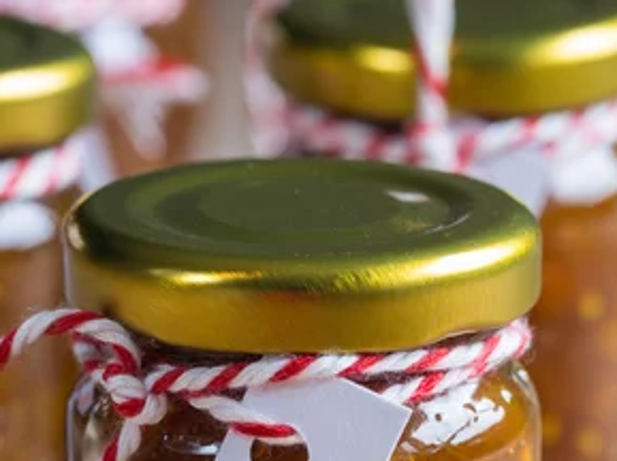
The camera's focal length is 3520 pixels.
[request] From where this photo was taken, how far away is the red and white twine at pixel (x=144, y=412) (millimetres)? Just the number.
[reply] 358
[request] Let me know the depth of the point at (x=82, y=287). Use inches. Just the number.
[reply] 14.5
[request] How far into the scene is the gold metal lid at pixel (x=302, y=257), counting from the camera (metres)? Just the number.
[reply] 0.354
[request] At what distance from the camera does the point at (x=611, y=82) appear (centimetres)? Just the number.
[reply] 44.0
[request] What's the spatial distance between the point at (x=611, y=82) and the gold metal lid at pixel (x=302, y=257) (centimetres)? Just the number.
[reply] 9.8
